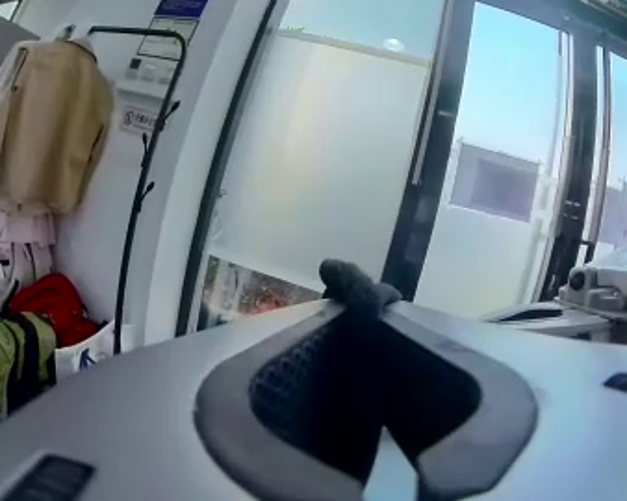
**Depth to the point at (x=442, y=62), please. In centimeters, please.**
99.6 cm

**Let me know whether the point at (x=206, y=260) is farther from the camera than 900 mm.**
yes

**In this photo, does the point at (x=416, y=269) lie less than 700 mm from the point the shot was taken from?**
no

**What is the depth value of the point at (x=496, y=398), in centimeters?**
5.5 cm

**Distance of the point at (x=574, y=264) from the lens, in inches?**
43.5 in

